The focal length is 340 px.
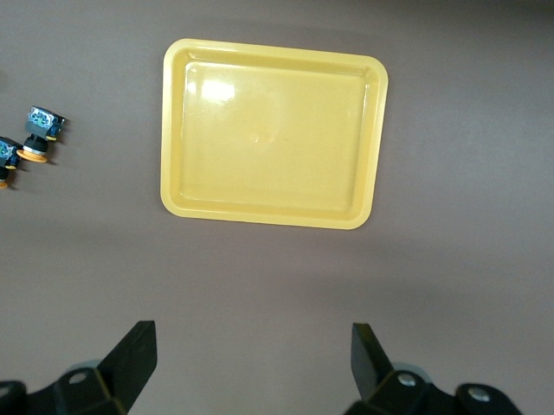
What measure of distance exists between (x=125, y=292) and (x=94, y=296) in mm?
53

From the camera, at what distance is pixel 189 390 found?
0.610 metres

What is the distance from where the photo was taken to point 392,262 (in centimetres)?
57.6

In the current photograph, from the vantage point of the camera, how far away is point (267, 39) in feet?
1.672

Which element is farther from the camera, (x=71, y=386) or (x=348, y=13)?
(x=348, y=13)

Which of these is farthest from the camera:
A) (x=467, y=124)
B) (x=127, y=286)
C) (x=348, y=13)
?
(x=127, y=286)

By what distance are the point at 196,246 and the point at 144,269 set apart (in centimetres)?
9.9

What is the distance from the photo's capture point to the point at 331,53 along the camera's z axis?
0.493 metres

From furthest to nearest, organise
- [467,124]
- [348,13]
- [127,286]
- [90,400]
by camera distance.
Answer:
1. [127,286]
2. [467,124]
3. [348,13]
4. [90,400]

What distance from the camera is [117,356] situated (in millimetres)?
119

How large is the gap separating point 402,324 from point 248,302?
279 millimetres

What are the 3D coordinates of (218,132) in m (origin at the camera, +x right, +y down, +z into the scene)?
(-0.097, -0.121, 0.534)

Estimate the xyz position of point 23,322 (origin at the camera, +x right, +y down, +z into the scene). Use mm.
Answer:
(-446, 198, 579)

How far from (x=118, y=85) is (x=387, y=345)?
632mm

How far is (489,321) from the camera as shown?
599mm

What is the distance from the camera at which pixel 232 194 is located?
0.553m

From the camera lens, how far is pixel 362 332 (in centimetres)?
13.5

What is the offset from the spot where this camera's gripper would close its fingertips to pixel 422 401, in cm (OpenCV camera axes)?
(5.3, -0.4, -6.7)

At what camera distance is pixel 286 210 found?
555mm

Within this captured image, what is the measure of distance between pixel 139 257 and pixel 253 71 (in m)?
0.358

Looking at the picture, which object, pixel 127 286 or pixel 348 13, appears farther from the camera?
pixel 127 286

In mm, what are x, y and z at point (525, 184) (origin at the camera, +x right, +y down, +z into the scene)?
(414, -41, 557)

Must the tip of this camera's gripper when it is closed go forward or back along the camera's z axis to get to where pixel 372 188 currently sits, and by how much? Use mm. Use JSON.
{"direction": "forward", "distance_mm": 369}

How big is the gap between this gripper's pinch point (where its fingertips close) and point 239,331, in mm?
459

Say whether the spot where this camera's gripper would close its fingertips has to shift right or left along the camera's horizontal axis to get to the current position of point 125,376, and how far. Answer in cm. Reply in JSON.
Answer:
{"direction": "left", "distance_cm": 4.5}

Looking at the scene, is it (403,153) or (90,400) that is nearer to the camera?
(90,400)

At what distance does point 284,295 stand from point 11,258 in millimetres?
466
